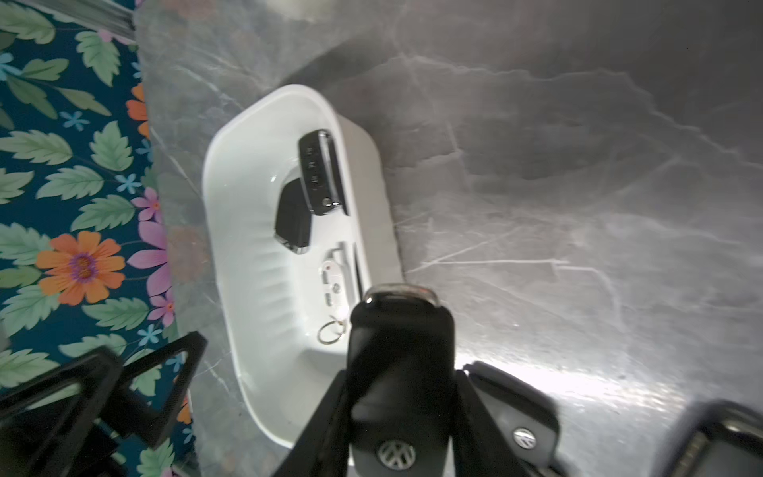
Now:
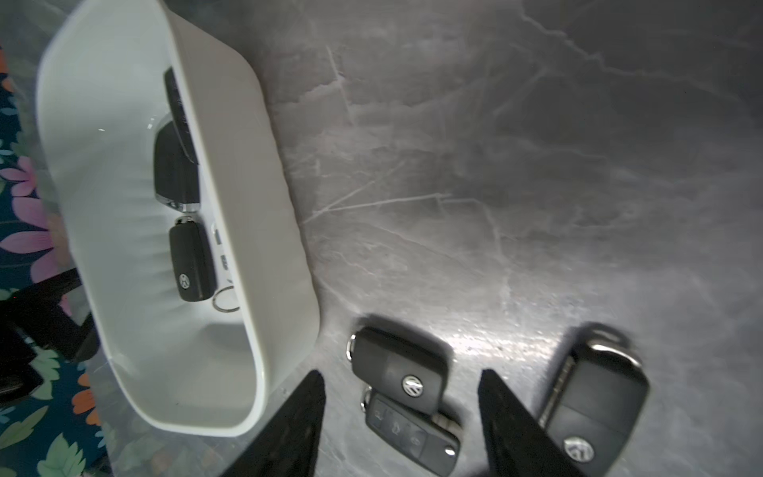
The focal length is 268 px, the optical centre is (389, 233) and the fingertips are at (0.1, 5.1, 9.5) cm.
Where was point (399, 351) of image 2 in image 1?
[509, 402]
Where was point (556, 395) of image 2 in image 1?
[686, 469]
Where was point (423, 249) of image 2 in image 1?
[536, 308]
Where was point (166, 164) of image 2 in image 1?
[290, 213]
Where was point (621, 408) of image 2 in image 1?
out of view
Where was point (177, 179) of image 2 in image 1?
[297, 226]
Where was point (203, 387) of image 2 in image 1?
[306, 409]
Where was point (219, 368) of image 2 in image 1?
[316, 391]
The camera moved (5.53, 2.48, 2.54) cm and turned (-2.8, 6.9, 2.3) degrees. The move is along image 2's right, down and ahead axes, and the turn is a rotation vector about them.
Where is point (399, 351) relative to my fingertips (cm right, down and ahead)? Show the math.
Same point in image 1: (509, 402)
Lens distortion: small
With the camera's turn undone = (509, 402) rotated by (2.8, -6.9, -2.3) degrees = (475, 373)
Parallax in x = 475 − 399 = 76 px
Pixels from centre = 475 − 389 = 86 px
Depth = (focal length × move right − pixels from centre × move ahead) ÷ parallax = (268 × 5.53 − 86 × 2.54) ÷ 76 = (1482.04 − 218.44) ÷ 76 = 1263.6 ÷ 76 = 16.6 cm
Right of the camera ≈ 0.6 cm
Down from the camera ≈ 6.8 cm
From the fingertips = (right, down, depth) − fingertips = (0.6, 6.8, 16.6) − (0.1, 5.1, 9.5) = (0.5, 1.7, 7.1) cm
Between the fingers? no
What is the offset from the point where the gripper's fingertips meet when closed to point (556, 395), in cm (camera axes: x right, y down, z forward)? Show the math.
Same point in image 1: (686, 469)
Lens distortion: small
With the camera's turn undone = (686, 469) rotated by (2.8, -6.9, -2.3) degrees = (621, 413)
Parallax in x = 621 − 556 = 65 px
Pixels from centre = 621 − 389 = 232 px
Depth = (focal length × move right − pixels from centre × move ahead) ÷ parallax = (268 × 5.53 − 232 × 2.54) ÷ 65 = (1482.04 − 589.28) ÷ 65 = 892.76 ÷ 65 = 13.7 cm
Right of the camera ≈ 8.5 cm
Down from the camera ≈ 7.7 cm
From the fingertips = (right, down, depth) − fingertips = (8.5, 7.7, 13.7) − (0.1, 5.1, 9.5) = (8.4, 2.6, 4.2) cm
Between the fingers? no
